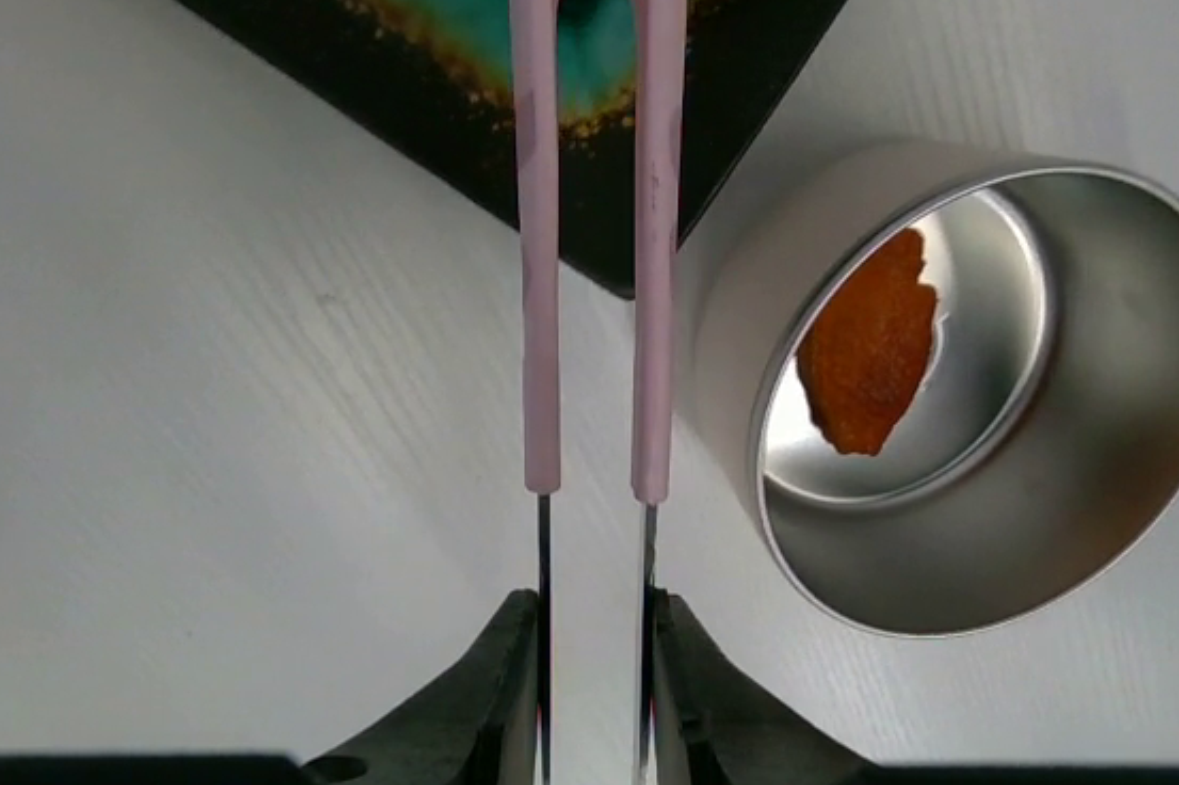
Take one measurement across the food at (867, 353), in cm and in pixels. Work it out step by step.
Actual size ≈ 5.2 cm
Edges: (821, 431), (922, 263)
Apparent size = sqrt((922 - 821)^2 + (431 - 263)^2) = 196 px
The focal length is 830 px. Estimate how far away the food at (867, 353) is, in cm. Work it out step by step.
Distance = focal length * actual size / apparent size = 830 * 5.2 / 196 = 22.0 cm
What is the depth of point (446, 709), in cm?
9.0
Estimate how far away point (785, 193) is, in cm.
21.5
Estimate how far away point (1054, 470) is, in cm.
23.3
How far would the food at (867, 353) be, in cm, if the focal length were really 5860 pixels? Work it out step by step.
Distance = focal length * actual size / apparent size = 5860 * 5.2 / 196 = 155.5 cm
